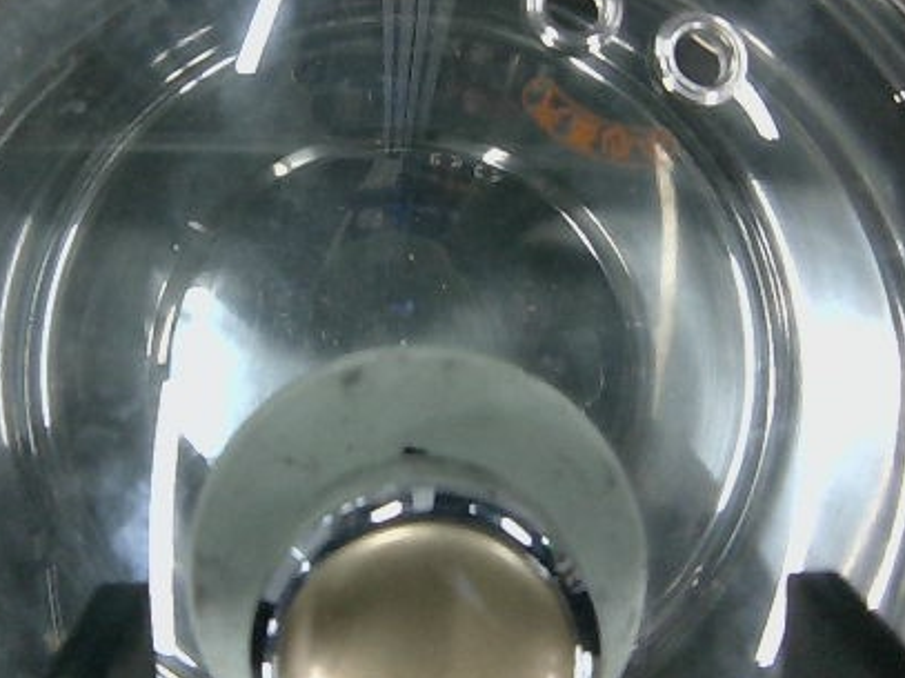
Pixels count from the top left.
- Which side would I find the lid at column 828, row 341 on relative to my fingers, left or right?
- right
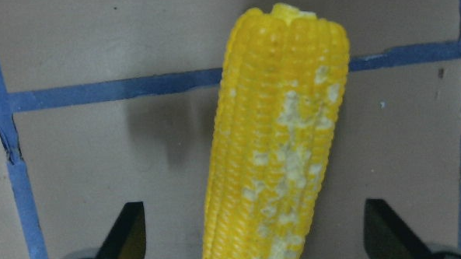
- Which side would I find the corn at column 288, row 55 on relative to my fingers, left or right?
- right
